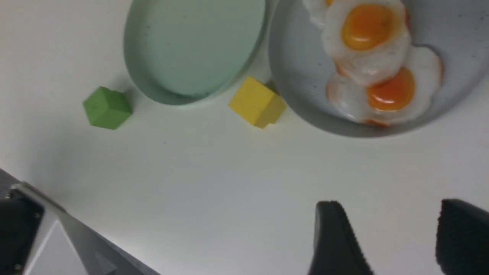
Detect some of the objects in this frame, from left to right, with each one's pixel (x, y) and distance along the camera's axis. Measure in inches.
1. green cube: [106, 108]; 15.6 in
2. light green plate: [177, 52]; 15.9 in
3. yellow cube: [255, 102]; 12.2 in
4. fried egg: [368, 42]; 11.1 in
5. fried egg: [407, 96]; 10.9 in
6. gray pan: [458, 30]; 10.6 in

